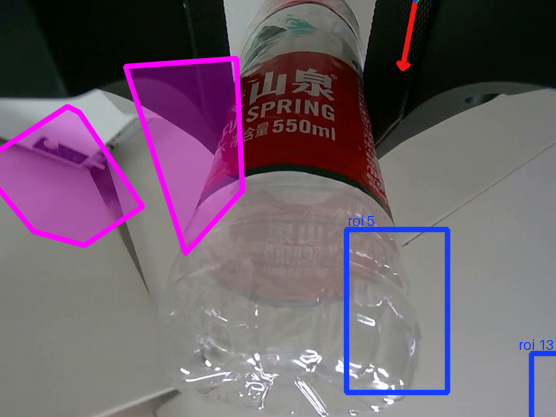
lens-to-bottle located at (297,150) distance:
3 inches
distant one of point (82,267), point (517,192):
point (82,267)
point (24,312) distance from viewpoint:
18 inches
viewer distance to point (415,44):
3 inches
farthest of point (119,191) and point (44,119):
point (119,191)
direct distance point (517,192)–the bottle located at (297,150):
21 inches
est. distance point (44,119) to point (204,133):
28 inches
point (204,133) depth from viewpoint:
4 inches
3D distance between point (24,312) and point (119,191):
16 inches
